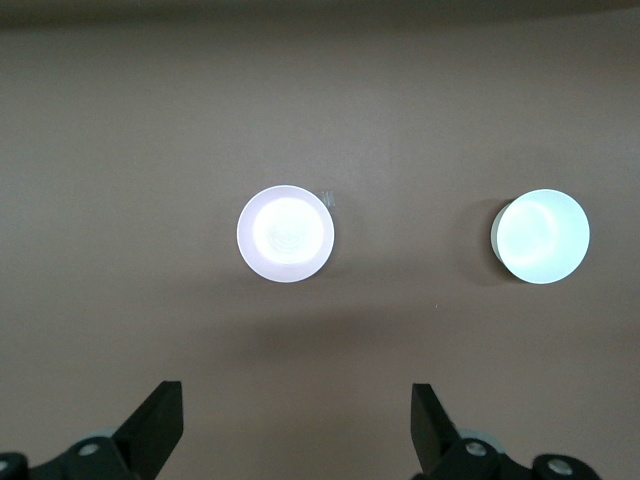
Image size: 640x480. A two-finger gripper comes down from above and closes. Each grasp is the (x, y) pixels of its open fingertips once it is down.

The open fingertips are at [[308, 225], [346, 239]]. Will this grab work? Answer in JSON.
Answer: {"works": true}

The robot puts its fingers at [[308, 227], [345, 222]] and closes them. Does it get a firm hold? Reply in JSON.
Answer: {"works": true}

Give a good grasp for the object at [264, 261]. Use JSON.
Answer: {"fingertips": [[310, 228], [344, 244]]}

